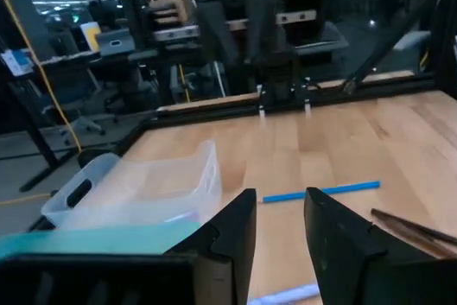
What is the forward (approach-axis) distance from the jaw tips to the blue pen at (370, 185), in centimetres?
24.3 centimetres

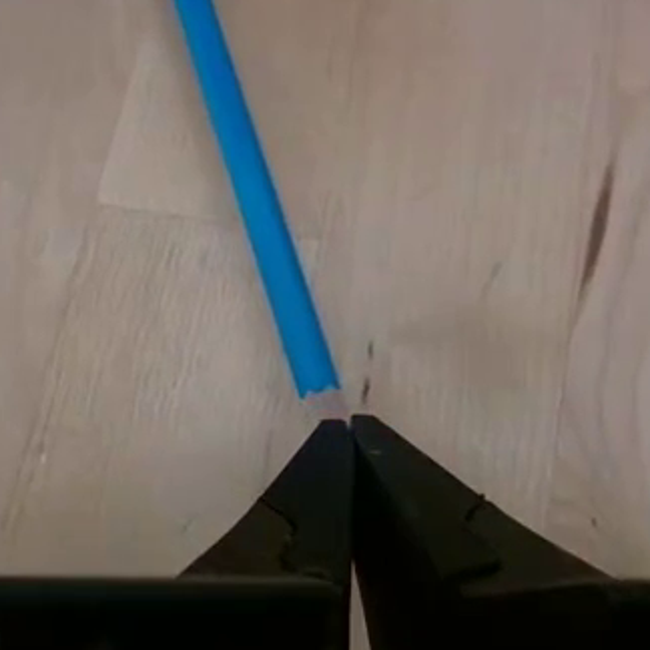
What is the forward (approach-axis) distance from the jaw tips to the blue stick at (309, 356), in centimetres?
0.5 centimetres

